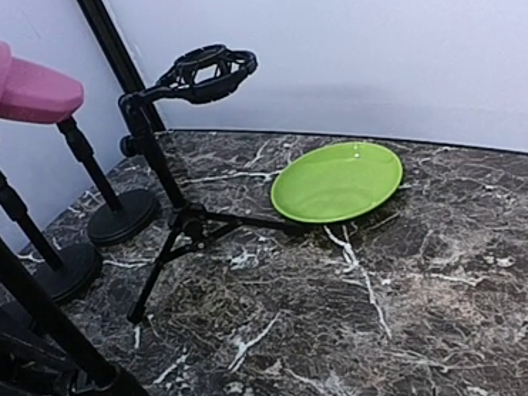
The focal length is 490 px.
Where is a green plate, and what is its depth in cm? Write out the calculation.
Pixel: (335, 183)
Opposite edges: (274, 204), (401, 161)
Apparent size = √((401 − 274)² + (204 − 161)²) = 134 px
Physical size ≈ 15.1 cm
Distance from the camera = focal length × physical size / apparent size = 490 × 15.1 / 134 = 55.2 cm
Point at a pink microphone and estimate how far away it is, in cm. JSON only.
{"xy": [10, 89], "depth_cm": 16.5}
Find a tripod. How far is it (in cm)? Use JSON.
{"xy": [228, 67], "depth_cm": 44.5}
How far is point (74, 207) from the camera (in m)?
0.783
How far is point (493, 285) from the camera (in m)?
0.359
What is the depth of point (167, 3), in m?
0.691
